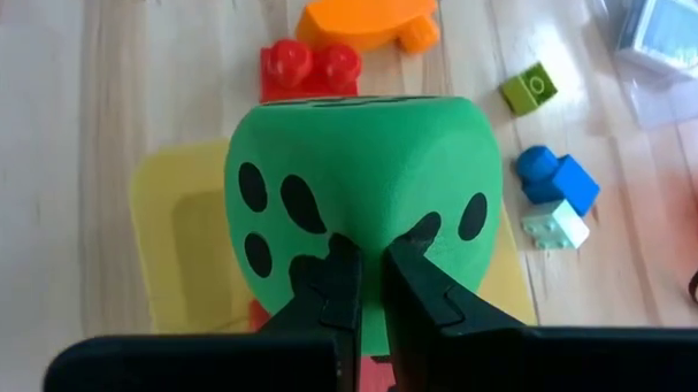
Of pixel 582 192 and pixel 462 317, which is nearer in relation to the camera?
pixel 462 317

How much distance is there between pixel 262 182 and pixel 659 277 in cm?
38.7

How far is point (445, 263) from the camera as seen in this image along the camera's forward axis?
11.8 centimetres

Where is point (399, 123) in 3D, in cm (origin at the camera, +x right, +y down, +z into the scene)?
(1.3, -1.9, 10.0)

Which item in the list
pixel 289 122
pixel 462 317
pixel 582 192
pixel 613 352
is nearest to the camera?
pixel 613 352

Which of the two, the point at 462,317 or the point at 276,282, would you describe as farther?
the point at 276,282

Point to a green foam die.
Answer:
(366, 171)

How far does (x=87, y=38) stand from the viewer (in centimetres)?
21.7

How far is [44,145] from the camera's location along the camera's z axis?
0.20m

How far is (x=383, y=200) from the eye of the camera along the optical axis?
94mm

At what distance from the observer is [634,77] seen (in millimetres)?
382

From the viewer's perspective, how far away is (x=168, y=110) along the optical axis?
225mm

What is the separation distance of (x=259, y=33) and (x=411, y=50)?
4.42 inches

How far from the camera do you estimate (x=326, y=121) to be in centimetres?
10.3

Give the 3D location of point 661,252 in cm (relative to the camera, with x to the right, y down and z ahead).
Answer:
(28.8, 5.2, 34.8)

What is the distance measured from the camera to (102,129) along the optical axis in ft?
0.69

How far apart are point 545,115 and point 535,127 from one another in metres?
0.02

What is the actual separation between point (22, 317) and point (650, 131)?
51.7 cm
